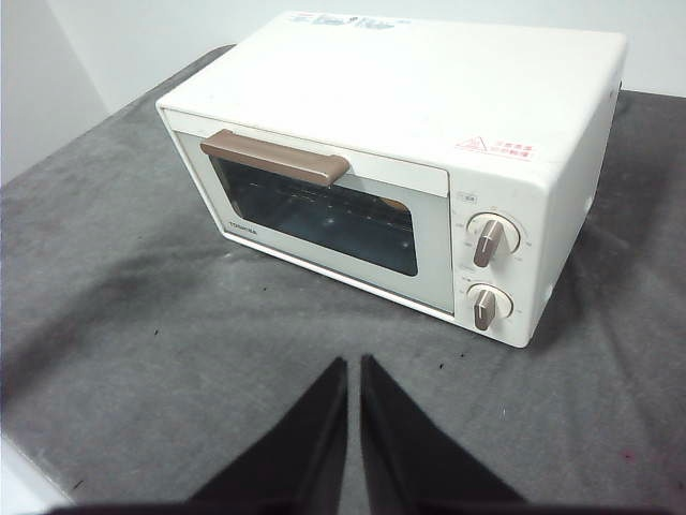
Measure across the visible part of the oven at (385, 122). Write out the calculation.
Actual size ≈ 26.3 cm
Edges: (328, 276), (423, 22)
Size in the image = √((423 − 328)² + (276 − 22)²) = 271 px
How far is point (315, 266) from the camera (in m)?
0.515
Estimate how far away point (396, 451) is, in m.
0.078
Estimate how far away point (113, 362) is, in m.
0.505
